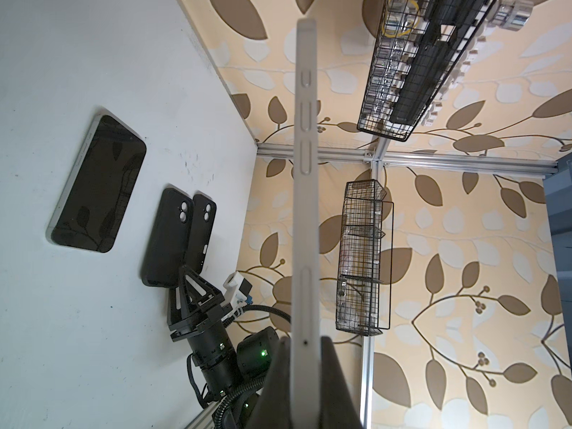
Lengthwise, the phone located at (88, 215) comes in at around 14.6cm.
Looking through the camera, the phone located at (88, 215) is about 27.1cm away.
